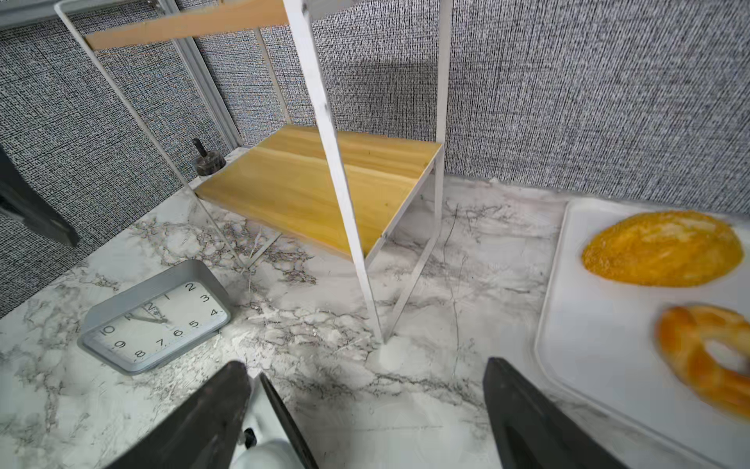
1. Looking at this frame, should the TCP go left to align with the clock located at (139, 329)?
Yes.
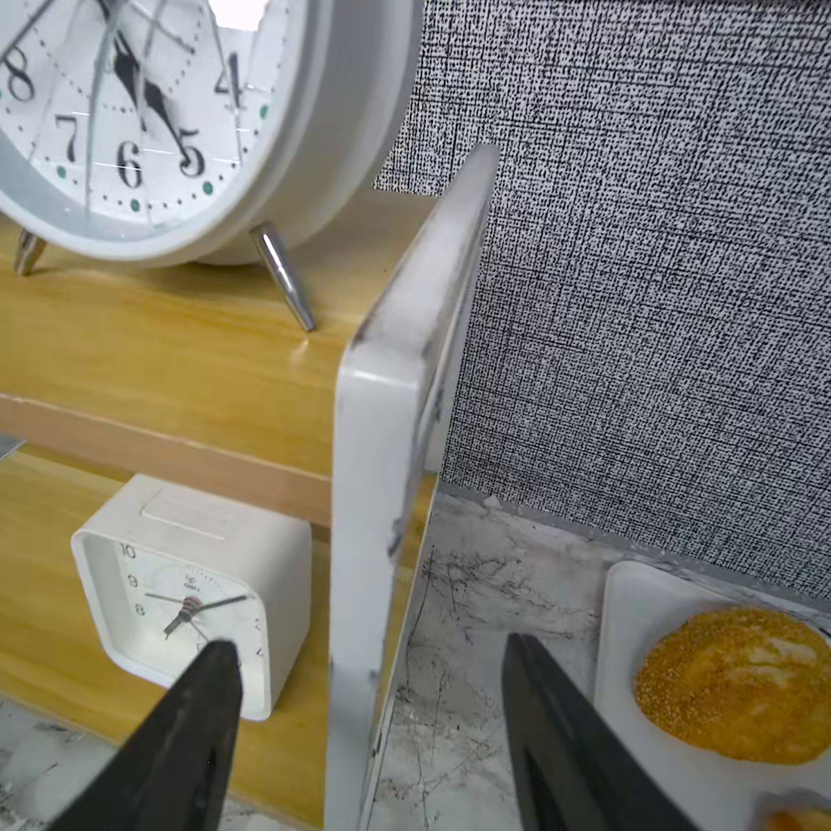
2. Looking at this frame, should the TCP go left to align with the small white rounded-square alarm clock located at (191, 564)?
Yes.
